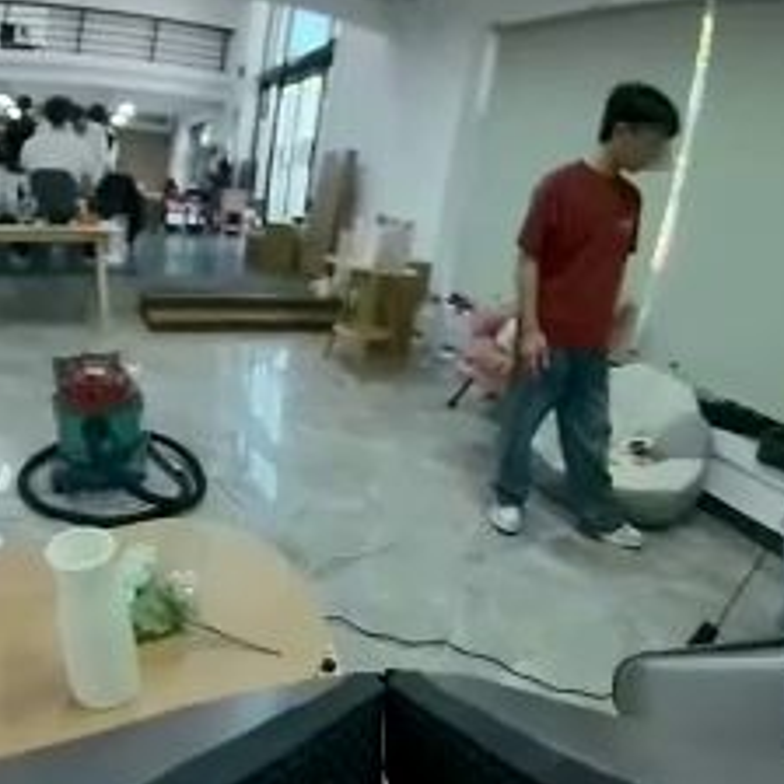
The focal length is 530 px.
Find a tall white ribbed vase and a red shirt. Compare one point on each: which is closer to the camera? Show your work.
Tall white ribbed vase: at (82, 554), depth ≈ 56.2 cm
Red shirt: at (579, 232), depth ≈ 160.5 cm
Comparison: 56.2 < 160.5
Answer: tall white ribbed vase
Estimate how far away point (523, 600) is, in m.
1.616
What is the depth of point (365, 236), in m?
3.112
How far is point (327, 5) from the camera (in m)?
3.781
